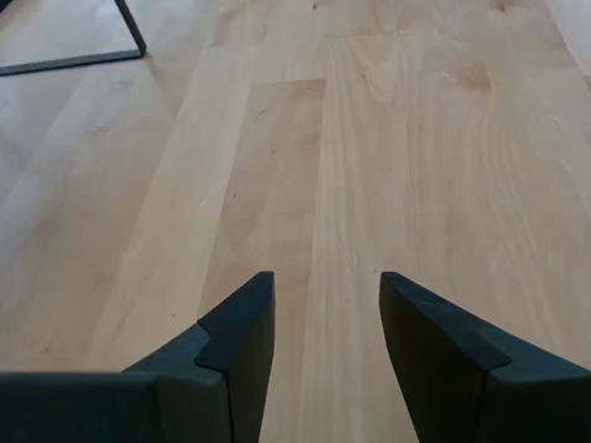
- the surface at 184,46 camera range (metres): 0.307
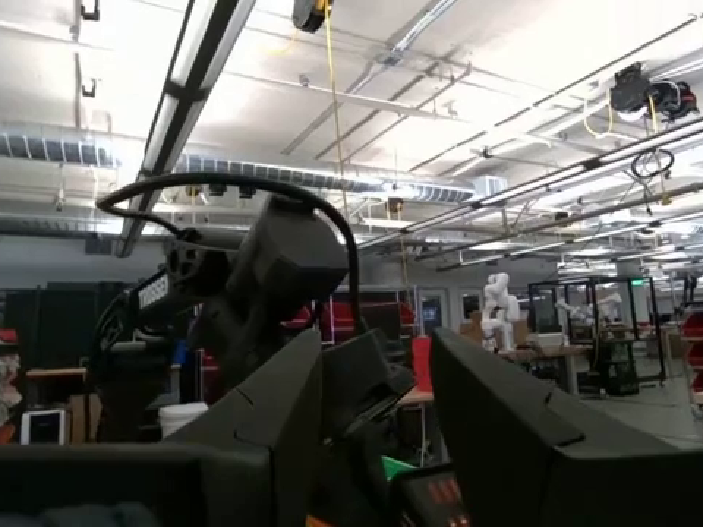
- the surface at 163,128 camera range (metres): 2.455
